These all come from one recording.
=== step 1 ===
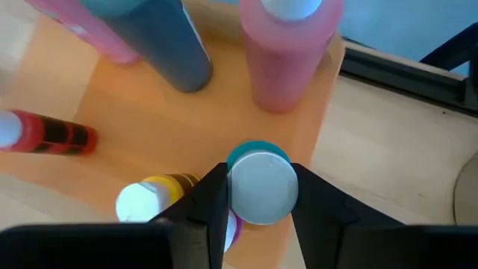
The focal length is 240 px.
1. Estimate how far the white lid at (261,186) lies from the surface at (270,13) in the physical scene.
Roughly 0.074 m in a straight line.
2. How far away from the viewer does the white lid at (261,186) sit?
Close to 0.090 m.
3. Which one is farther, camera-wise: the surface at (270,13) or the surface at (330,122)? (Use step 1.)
The surface at (330,122) sits farther back.
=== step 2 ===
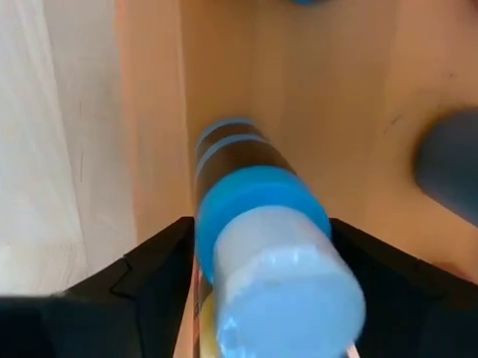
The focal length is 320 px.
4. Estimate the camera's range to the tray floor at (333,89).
Roughly 0.147 m from the viewpoint.
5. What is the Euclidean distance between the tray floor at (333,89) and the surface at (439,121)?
It's about 0.057 m.
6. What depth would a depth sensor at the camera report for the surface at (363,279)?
The depth is 0.080 m.
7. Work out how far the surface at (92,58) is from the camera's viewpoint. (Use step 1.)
0.274 m, roughly.
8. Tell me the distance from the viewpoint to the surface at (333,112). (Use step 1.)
About 0.238 m from the camera.
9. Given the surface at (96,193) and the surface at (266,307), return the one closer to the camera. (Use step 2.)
The nearer one is the surface at (266,307).
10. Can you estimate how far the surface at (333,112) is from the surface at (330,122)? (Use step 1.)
0.010 m
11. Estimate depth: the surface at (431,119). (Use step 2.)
0.158 m or so.
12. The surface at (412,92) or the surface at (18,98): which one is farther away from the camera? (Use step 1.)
It's the surface at (18,98).
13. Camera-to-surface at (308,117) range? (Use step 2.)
0.150 m from the camera.
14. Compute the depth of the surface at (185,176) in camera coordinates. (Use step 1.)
Close to 0.212 m.
